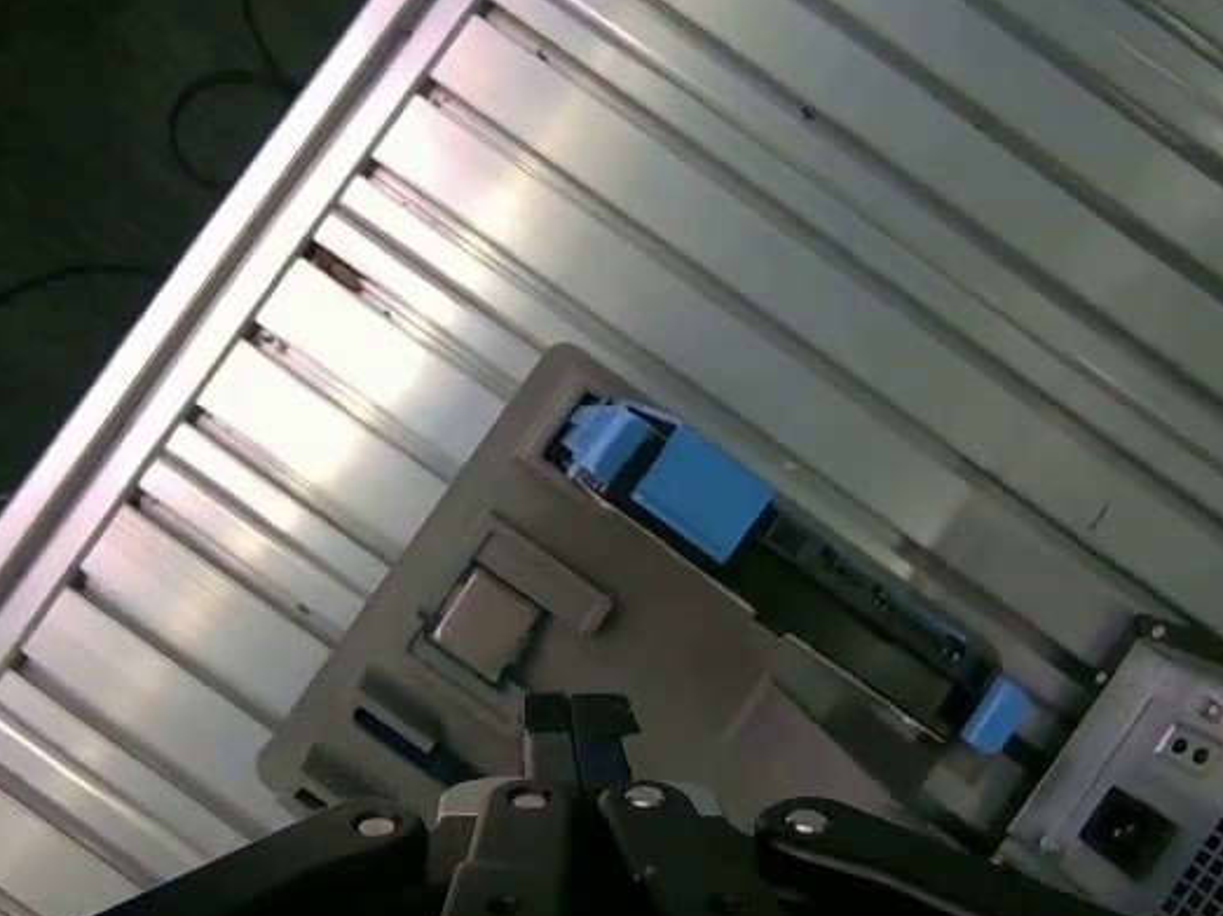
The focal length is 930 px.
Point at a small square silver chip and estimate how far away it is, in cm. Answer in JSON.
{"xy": [486, 614], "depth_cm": 35.0}
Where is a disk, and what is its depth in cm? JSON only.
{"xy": [701, 490], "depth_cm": 20.9}
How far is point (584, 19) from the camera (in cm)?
37.6
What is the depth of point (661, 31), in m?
0.375
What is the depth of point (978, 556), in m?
0.369
